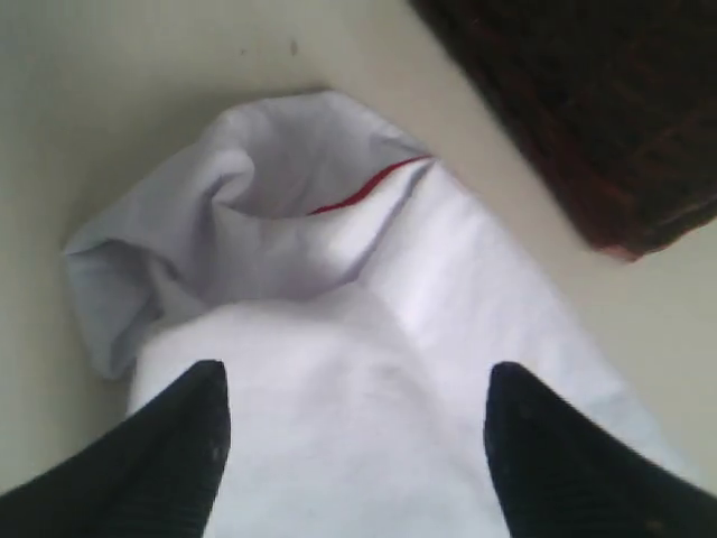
How far does pixel [93, 385] lie from the point of view of this shot in centimetres? Just the number.
=> 25.1
How far does pixel [638, 339] lie from the point of view of this shot in centimetres? Just the number.
=> 33.8
dist pixel [638, 339] to pixel [26, 438] in centimetres? Just the number.
=> 32.8
So how far away from us is pixel [94, 278] in this picture in centimetres? Just the number.
=> 26.5
What's the camera depth reading for pixel [26, 438] in centimetres? Just the number.
=> 23.7
what depth is pixel [48, 340] at
Give it in centimetres. Just the number.
=> 25.3
